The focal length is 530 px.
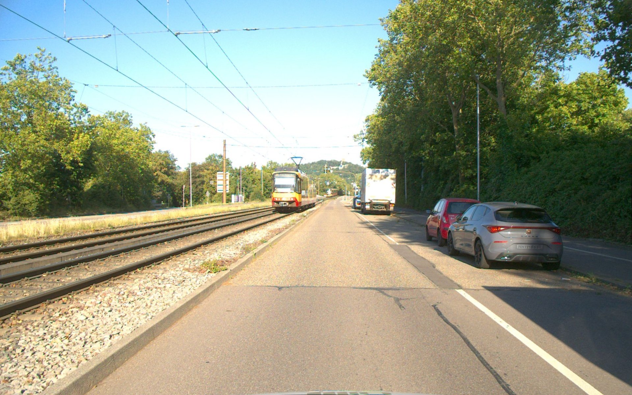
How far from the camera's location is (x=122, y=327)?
18.2 feet

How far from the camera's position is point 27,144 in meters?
43.5

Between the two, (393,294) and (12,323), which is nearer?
(12,323)

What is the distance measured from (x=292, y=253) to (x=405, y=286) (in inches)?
216

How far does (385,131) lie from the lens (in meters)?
71.2

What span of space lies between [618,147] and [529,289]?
454 inches

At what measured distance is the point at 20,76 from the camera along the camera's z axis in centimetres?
4600

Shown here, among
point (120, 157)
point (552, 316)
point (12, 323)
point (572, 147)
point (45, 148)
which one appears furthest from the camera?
point (120, 157)

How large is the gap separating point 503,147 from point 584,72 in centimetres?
834

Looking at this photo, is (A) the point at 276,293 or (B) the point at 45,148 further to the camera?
(B) the point at 45,148

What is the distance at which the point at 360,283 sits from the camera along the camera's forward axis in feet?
30.6

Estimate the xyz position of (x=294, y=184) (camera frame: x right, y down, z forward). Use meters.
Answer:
(-2.26, -0.77, 44.97)

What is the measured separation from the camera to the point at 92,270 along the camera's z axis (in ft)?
34.4

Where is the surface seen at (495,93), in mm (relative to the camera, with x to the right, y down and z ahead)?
(11315, -6244, 34497)

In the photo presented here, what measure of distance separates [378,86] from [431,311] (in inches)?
1758

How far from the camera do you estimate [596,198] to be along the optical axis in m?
18.3

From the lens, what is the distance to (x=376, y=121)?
237 ft

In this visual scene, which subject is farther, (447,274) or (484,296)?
(447,274)

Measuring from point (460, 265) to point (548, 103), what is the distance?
21.9 metres

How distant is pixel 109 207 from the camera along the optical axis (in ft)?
227

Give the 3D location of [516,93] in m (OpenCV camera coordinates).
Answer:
(12.15, -5.95, 33.09)

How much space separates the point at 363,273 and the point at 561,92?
2391 centimetres

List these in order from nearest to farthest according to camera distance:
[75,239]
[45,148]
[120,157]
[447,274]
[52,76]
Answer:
[447,274], [75,239], [45,148], [52,76], [120,157]
